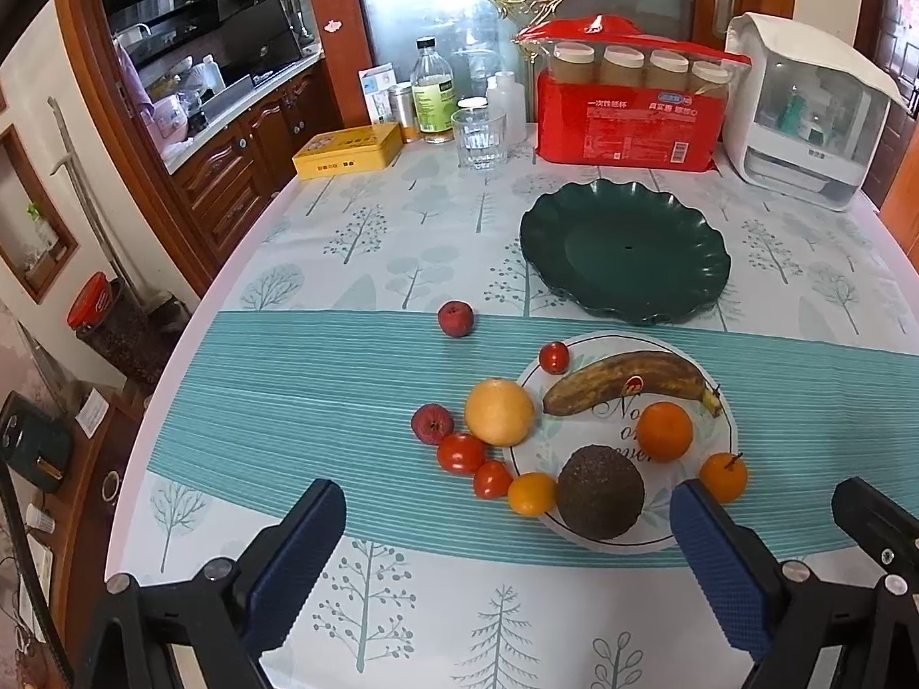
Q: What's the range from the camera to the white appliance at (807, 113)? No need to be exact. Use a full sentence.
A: The range from the camera to the white appliance at (807, 113) is 16 inches.
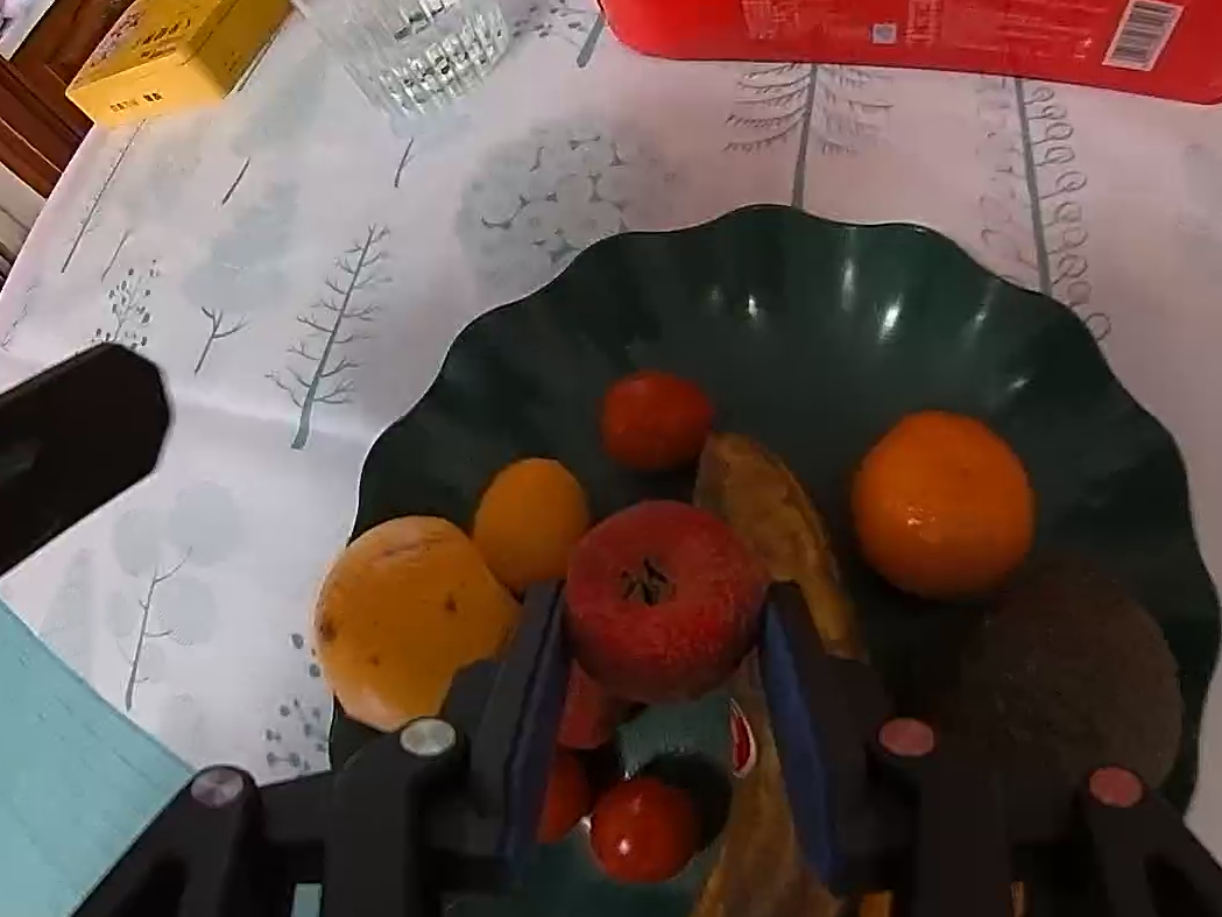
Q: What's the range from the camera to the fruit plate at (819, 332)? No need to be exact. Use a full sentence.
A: The range from the camera to the fruit plate at (819, 332) is 8 inches.
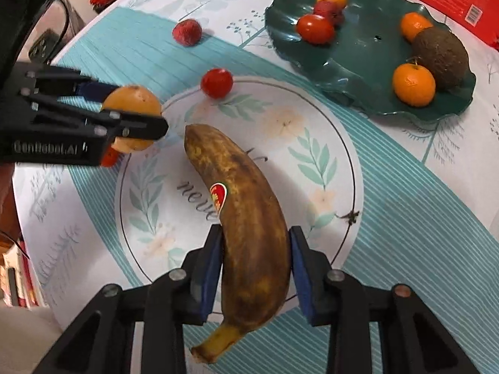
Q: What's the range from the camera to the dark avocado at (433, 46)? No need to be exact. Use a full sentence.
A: The range from the camera to the dark avocado at (433, 46) is 5 inches.
